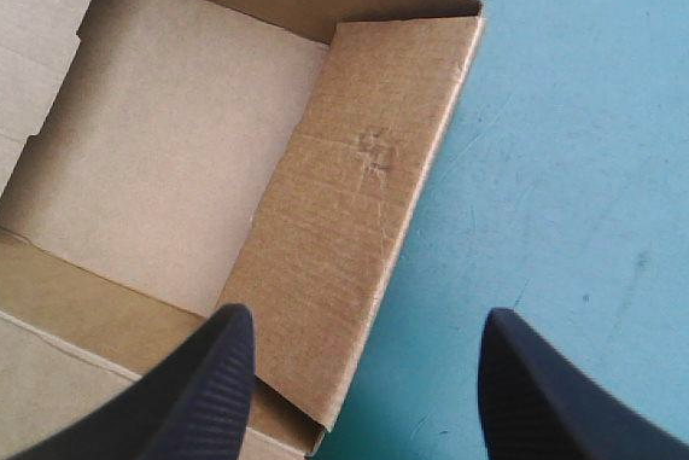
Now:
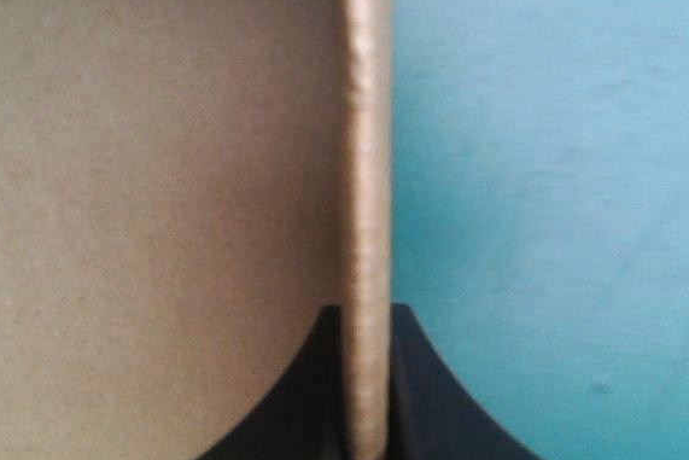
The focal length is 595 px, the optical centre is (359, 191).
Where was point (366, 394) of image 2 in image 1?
moved
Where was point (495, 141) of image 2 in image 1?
[546, 150]
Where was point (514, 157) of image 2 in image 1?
[556, 159]
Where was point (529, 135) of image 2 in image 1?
[564, 149]
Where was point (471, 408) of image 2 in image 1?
on the gripper
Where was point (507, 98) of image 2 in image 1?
[553, 129]
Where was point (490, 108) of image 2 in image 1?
[544, 133]
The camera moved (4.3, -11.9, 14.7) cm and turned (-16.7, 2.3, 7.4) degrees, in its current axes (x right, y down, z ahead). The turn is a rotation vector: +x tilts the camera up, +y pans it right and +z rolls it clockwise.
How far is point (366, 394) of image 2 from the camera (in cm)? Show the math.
In image 1: it moved, so can't triangulate
Depth by eye: about 8.6 cm
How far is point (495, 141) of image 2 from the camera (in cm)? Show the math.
In image 1: (546, 150)
Lens distortion: small
With the camera's turn undone = (546, 150) rotated by (16.7, -2.3, -7.4) degrees = (513, -56)
Shift in y = -56 - 141 = -197 px
Pixels from centre = -56 - 191 = -247 px
Depth = (focal length * move down - pixels from centre * move ahead) / shift = (595 * (-11.9) - (-247) * 14.7) / (-197) = (-7080.5 - (-3630.9)) / (-197) = -3449.6 / (-197) = 17.5 cm
